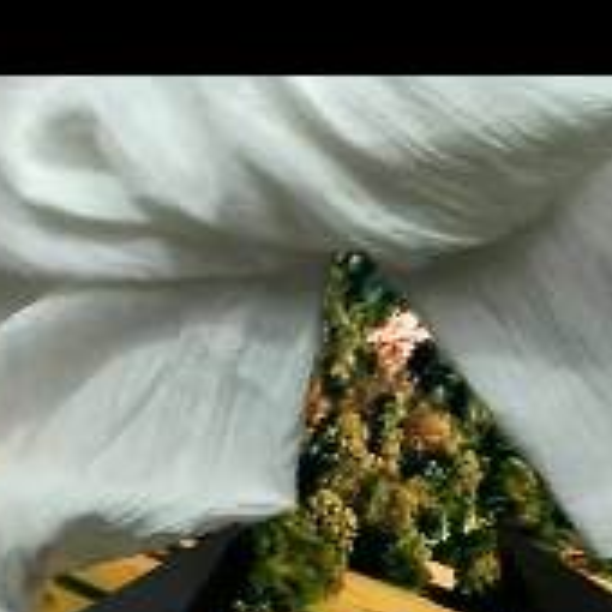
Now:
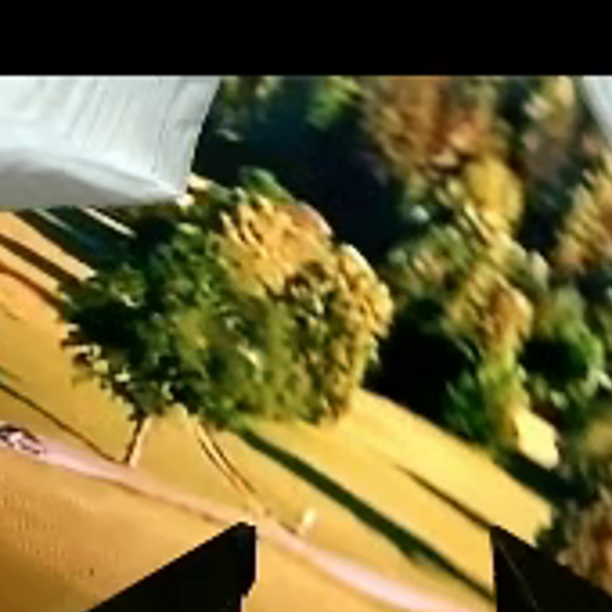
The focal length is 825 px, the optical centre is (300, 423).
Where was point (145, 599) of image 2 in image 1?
on the gripper
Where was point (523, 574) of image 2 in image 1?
on the gripper
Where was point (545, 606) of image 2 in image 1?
on the gripper
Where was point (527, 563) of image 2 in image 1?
on the gripper
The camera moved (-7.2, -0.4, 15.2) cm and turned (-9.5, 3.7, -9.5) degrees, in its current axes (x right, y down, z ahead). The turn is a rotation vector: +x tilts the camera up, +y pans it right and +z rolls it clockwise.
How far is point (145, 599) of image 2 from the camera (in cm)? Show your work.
In image 1: it moves with the camera, so can't triangulate
Depth by eye ≈ 12.6 cm
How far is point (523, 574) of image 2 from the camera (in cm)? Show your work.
In image 1: it moves with the camera, so can't triangulate
Depth by eye ≈ 13.9 cm
